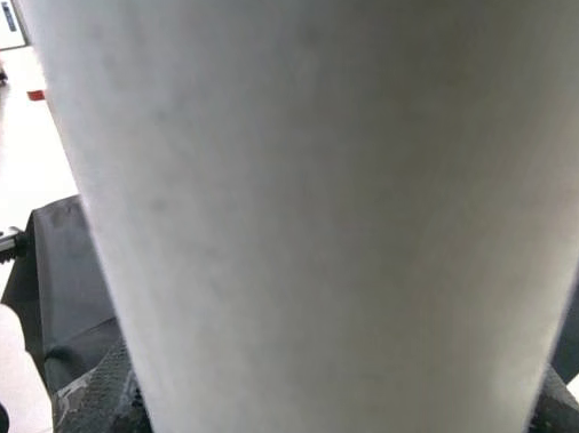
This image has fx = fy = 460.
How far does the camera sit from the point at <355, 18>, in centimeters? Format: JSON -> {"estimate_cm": 3.8}
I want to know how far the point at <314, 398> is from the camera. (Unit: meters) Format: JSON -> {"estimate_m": 0.054}
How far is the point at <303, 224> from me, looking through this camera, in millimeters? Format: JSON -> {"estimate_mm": 45}
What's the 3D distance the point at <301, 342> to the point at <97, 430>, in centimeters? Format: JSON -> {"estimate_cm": 3.1}
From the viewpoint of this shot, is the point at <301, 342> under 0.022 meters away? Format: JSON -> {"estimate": false}
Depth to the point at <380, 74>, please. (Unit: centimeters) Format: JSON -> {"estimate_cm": 4.0}
